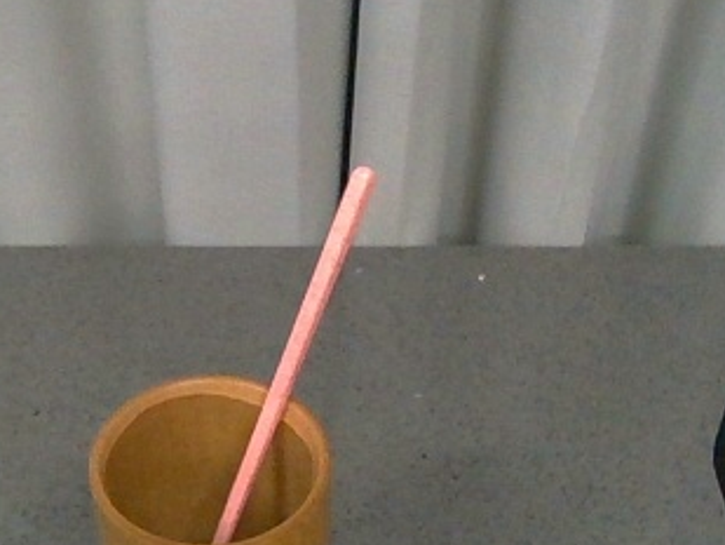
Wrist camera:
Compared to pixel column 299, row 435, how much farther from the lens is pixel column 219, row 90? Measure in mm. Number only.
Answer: 270
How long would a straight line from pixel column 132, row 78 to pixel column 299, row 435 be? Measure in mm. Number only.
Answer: 370
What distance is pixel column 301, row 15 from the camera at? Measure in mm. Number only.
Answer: 564
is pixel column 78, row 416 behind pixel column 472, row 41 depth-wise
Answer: No
